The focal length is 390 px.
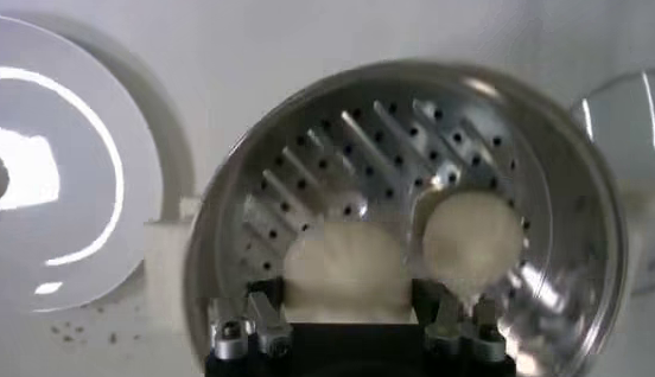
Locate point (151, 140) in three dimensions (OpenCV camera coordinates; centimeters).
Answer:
(-18.5, -5.0, 41.2)

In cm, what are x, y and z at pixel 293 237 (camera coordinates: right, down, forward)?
(-2.8, 4.0, 32.0)

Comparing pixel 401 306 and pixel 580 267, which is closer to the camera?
pixel 401 306

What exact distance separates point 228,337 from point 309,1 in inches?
14.54

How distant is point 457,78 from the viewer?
0.23 metres

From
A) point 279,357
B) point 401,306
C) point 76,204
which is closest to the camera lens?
point 279,357

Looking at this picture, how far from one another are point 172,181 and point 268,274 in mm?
196

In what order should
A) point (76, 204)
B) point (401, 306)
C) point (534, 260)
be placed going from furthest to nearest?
point (76, 204), point (534, 260), point (401, 306)

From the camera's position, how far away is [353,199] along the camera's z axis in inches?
12.39

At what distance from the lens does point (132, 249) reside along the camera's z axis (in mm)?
444

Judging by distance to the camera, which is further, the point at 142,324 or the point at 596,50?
the point at 142,324

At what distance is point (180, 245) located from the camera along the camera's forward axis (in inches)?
10.31

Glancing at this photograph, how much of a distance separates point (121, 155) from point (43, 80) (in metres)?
0.11

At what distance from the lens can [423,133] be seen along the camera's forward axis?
30.6 centimetres

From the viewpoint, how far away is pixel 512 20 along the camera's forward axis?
0.44 metres

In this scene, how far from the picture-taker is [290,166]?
0.30 metres

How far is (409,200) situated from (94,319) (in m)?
0.42

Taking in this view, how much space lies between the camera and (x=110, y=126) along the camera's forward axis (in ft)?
1.38

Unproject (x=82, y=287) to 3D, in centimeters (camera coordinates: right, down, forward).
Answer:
(-28.7, 11.6, 45.5)

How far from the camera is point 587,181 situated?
0.26 meters

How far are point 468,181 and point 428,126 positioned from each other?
0.185 feet

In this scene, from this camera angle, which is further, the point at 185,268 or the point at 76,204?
the point at 76,204

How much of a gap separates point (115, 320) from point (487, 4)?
1.888 feet
